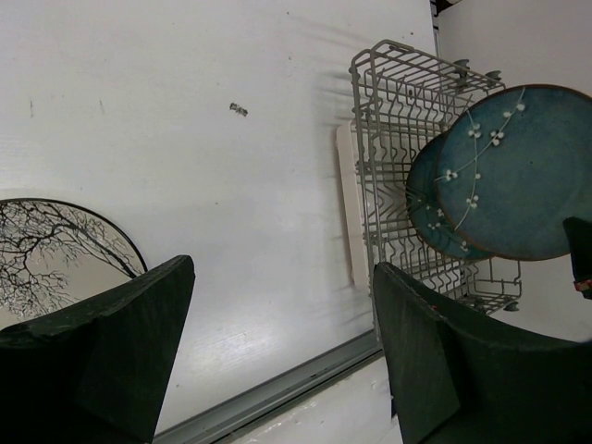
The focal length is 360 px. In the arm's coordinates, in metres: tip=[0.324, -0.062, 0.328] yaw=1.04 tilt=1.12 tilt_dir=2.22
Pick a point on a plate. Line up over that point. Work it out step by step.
Plate: at (514, 161)
Going straight down, the gripper lands at: (114, 262)
Offset right in the picture ≈ 0.396 m
Offset up in the picture ≈ 0.127 m
Picture right, in the arm's axes = (cos(yaw), sin(yaw)) = (cos(1.04), sin(1.04)) = (0.506, 0.862)
Picture up, in the arm's axes = (-sin(yaw), cos(yaw)) = (-0.862, 0.506)
Move = offset right × picture right + offset up × picture up = 0.396 × (0.506, 0.862) + 0.127 × (-0.862, 0.506) = (0.091, 0.406) m
New position = tip + move = (0.324, -0.062) + (0.091, 0.406) = (0.415, 0.344) m
Length of the move = √(0.091² + 0.406²) = 0.416 m
Lined up before the move (within 0.02 m)? 0.416 ≥ 0.02, so no
